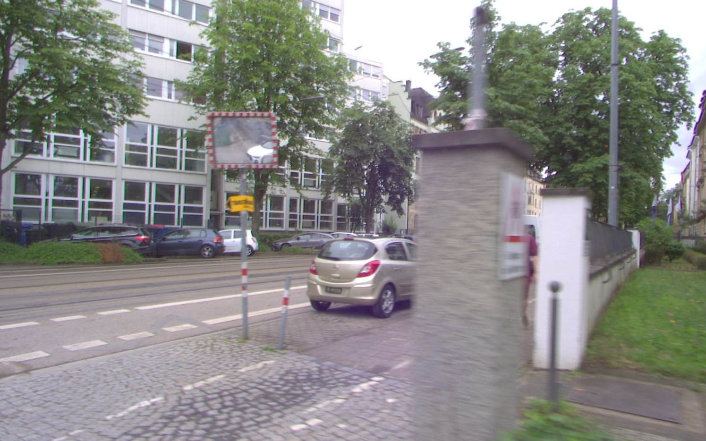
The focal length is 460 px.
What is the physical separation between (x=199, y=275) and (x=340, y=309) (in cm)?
684

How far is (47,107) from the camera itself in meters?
17.4

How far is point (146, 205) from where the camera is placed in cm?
3219

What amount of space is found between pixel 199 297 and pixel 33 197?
80.6ft

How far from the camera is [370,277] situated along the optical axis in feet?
27.4

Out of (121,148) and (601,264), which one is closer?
(601,264)

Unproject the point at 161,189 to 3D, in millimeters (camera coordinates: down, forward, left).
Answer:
(-2115, 34775, 13670)

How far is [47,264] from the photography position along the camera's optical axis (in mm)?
17450

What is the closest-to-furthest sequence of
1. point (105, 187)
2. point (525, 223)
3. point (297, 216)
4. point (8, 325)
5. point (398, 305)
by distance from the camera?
1. point (525, 223)
2. point (8, 325)
3. point (398, 305)
4. point (105, 187)
5. point (297, 216)

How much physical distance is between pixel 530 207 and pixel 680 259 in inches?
1142

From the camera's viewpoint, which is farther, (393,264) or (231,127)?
(231,127)

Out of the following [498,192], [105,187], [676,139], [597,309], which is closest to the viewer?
[498,192]

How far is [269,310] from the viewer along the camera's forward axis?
9350mm

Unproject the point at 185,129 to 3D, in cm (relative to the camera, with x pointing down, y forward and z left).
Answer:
(-608, 3335, 1150)

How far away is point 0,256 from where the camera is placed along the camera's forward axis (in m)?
17.8

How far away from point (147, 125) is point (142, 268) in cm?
2000

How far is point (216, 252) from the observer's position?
78.5 ft

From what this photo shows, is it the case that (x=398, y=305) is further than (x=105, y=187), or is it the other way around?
(x=105, y=187)

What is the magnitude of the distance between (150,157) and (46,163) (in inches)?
220

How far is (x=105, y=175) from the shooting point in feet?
102

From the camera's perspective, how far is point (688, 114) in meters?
27.7

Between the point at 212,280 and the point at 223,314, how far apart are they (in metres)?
5.05

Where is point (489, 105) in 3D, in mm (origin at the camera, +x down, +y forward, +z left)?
(-607, 2482, -745)
